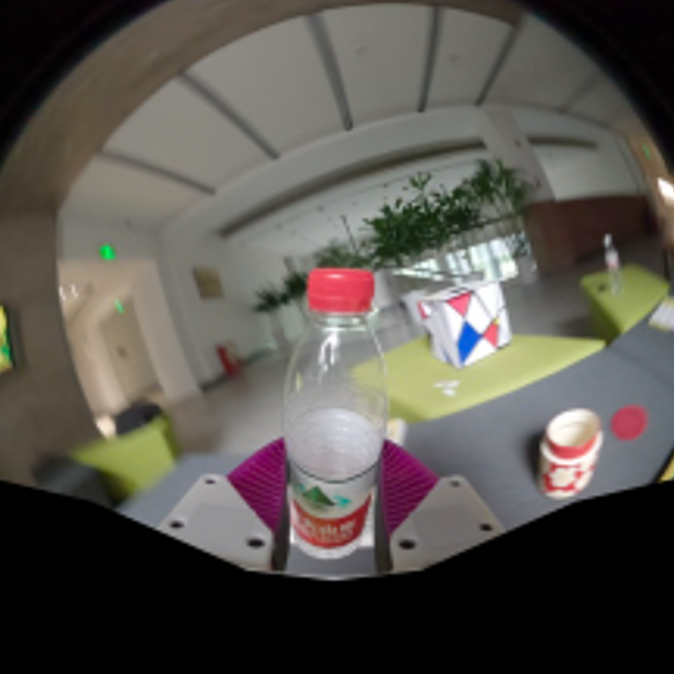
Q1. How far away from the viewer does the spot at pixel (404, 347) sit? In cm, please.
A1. 113.9 cm

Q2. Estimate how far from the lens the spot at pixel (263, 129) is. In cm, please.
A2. 262.3 cm

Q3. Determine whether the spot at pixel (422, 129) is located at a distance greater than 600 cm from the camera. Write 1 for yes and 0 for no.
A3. 0

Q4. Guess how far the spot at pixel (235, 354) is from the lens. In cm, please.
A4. 499.7 cm

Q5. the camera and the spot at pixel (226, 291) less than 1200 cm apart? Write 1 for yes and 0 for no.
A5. 1

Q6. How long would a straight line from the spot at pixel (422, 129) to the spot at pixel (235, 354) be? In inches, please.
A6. 212.5 in

